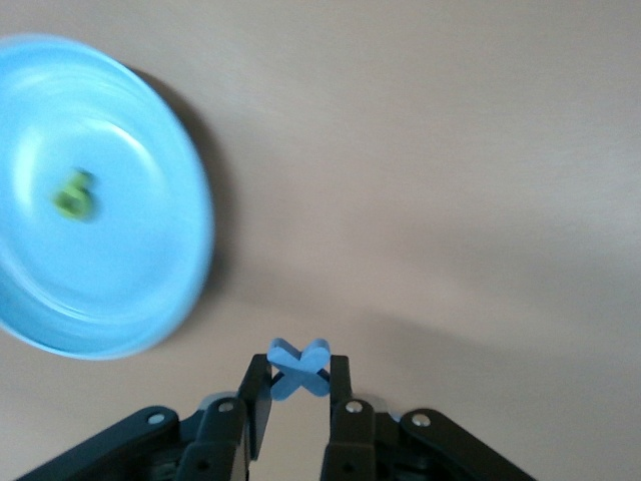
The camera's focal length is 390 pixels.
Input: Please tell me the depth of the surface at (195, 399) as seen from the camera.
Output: 28.3 cm.
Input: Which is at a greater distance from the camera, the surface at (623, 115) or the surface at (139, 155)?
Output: The surface at (139, 155).
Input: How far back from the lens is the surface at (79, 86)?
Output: 23.9 cm.
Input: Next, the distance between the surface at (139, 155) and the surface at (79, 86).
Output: 5.5 cm.
